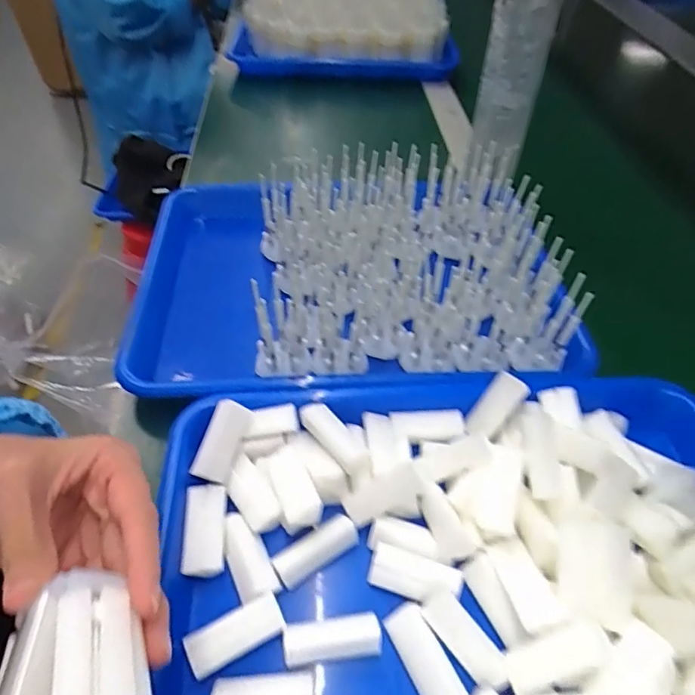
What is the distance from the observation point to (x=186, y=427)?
0.315m

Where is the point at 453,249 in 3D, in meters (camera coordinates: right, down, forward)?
(0.095, -0.088, 0.471)

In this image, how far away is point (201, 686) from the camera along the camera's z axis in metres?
0.240

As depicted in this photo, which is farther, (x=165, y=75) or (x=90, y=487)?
(x=165, y=75)

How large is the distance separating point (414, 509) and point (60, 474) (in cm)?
17.8

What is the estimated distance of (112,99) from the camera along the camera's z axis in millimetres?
1138

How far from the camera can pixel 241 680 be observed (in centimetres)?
24.1

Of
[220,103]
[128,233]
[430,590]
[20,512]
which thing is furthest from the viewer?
[128,233]

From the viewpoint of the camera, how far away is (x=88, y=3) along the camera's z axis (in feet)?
3.119

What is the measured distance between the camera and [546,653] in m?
0.233

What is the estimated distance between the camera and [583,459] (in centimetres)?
28.6

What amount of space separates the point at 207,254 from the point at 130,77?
0.887m

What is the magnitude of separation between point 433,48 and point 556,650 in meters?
0.759

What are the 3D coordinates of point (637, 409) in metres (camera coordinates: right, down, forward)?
(0.184, 0.039, 0.334)

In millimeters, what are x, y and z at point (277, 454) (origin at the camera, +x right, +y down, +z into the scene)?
(-41, 62, 304)

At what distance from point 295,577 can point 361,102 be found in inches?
26.30

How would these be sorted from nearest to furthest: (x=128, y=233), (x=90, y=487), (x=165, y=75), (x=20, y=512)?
(x=20, y=512), (x=90, y=487), (x=128, y=233), (x=165, y=75)

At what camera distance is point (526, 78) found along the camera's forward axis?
0.466 metres

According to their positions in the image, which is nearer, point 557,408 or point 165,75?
point 557,408

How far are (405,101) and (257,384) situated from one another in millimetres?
525

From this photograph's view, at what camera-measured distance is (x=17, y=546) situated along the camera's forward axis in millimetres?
197

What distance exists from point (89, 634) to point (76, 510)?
81mm

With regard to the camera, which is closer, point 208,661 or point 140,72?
point 208,661
